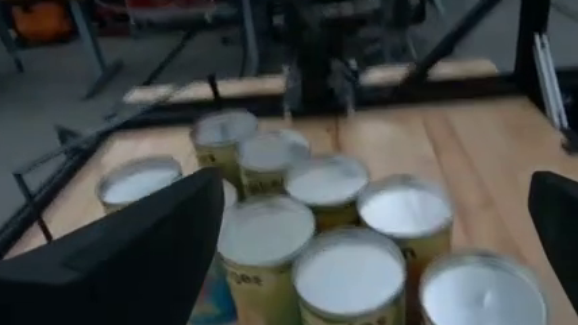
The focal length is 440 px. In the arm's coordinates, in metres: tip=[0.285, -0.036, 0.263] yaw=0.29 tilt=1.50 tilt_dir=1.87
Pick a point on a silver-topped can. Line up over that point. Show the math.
Silver-topped can: at (147, 174)
Spot straight below the gripper: below the picture
Gap right in the picture ≈ -0.184 m
Gap up in the picture ≈ 0.216 m
Picture right, in the arm's axes = (cos(yaw), sin(yaw)) = (cos(0.29), sin(0.29)) = (0.958, 0.286)
Picture up, in the arm's axes = (-sin(yaw), cos(yaw)) = (-0.286, 0.958)
Move = gap right × picture right + gap up × picture up = -0.184 × (0.958, 0.286) + 0.216 × (-0.286, 0.958) = (-0.238, 0.154) m
New position = tip + move = (0.285, -0.036) + (-0.238, 0.154) = (0.047, 0.118) m
Distance to move = √((-0.238)² + 0.154²) = 0.283 m
Lined up already (within 0.02 m)? 0.283 ≥ 0.02, so no
